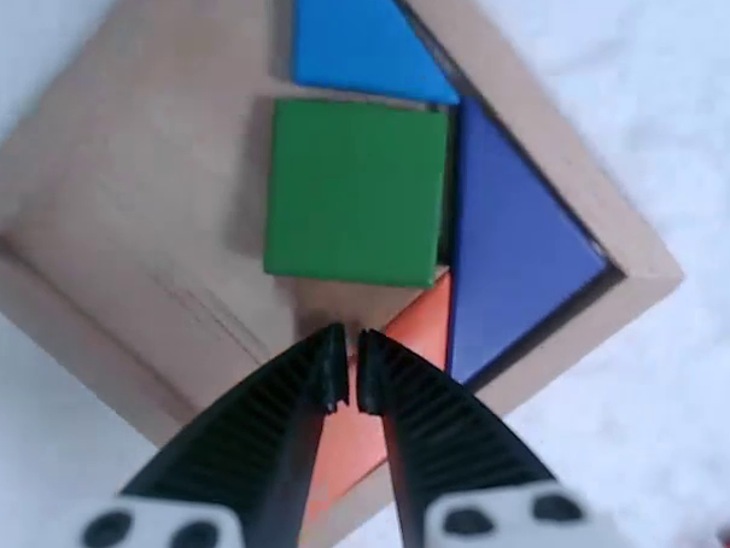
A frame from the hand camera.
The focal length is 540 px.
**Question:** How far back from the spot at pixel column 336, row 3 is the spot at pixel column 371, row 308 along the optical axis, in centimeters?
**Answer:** Just about 2.4 centimetres.

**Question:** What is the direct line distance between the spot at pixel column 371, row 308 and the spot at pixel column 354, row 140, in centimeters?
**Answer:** Straight line: 3.9 centimetres.

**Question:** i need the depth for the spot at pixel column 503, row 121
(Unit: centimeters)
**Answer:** Around 10.8 centimetres.

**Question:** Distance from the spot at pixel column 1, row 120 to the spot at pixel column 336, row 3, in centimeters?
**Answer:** That's roughly 7.7 centimetres.

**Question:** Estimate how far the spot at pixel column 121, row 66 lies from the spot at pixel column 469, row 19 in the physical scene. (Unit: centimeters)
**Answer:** It comes to 6.9 centimetres.

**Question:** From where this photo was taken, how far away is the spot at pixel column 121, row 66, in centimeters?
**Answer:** 11.0 centimetres.

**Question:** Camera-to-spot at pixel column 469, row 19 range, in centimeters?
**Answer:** About 10.3 centimetres.

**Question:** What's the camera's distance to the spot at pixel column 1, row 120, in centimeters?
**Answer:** 11.9 centimetres or so.

